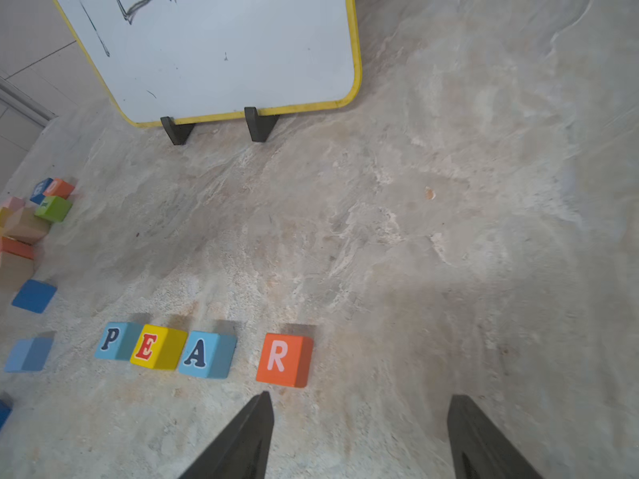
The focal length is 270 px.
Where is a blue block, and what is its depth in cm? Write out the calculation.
Location: (207, 355)
Edges: (183, 350), (231, 359)
Apparent size = sqrt((231 - 183)^2 + (359 - 350)^2) = 49 px
Physical size: about 3.5 cm
Depth = focal length * physical size / apparent size = 270 * 3.5 / 49 = 19.3 cm
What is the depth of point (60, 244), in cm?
35.9
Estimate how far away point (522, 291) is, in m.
0.162
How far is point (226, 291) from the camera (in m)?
0.236
